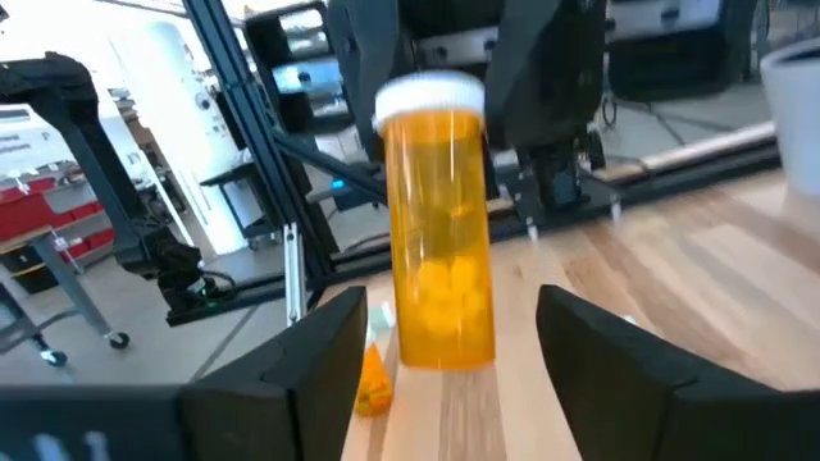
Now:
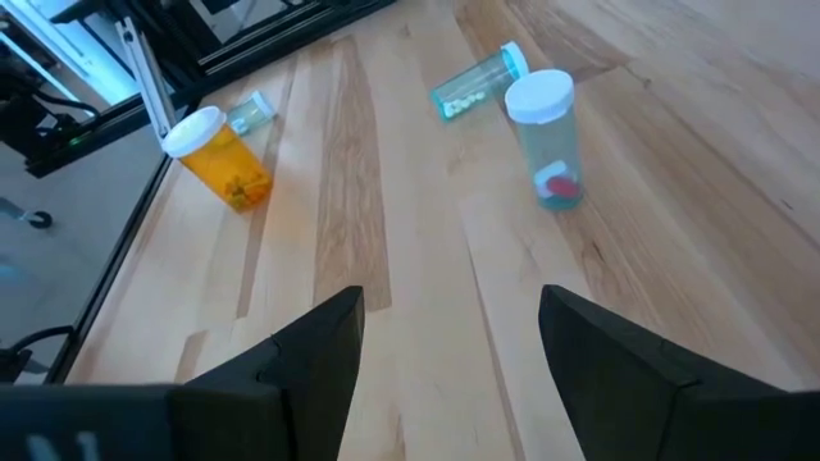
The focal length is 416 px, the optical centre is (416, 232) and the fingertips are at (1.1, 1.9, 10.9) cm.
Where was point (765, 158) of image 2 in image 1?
out of view
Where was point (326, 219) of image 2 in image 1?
[447, 449]
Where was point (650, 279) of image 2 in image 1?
out of view
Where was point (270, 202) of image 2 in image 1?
[390, 418]
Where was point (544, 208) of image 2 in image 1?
out of view
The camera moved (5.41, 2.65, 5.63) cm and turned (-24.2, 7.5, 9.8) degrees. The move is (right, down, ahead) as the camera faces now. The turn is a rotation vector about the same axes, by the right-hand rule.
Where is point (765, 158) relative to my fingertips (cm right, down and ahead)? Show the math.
Same point in image 1: out of view, so can't triangulate
Depth ≈ 17.6 cm
Right of the camera ≈ 15.0 cm
Down from the camera ≈ -3.2 cm
Offset = (right, down, depth) - fingertips = (15.0, -3.2, 17.6) - (1.1, 1.9, 10.9) = (13.9, -5.1, 6.7) cm
Between the fingers? no
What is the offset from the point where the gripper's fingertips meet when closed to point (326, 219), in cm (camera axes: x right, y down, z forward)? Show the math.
Same point in image 1: (447, 449)
Lens distortion: small
With the camera's turn undone = (447, 449) rotated by (24.2, -7.5, -9.8) degrees = (410, 254)
Disparity in x = 410 - 326 = 84 px
Pixels from centre = 410 - 416 = -6 px
Depth = (focal length × move right - pixels from centre × move ahead) / disparity = (416 × 5.41 - (-6) × 5.63) / 84 = (2250.56 - (-33.78)) / 84 = 2284.34 / 84 = 27.2 cm
Right of the camera = (x - centre x) × depth / focal length = (326 - 416) × 27.2 / 416 = -5.9 cm
Down from the camera = (y - centre y) × depth / focal length = (219 - 232) × 27.2 / 416 = -0.8 cm
Offset = (right, down, depth) - fingertips = (-5.9, -0.8, 27.2) - (1.1, 1.9, 10.9) = (-7.0, -2.7, 16.3) cm
Between the fingers? no
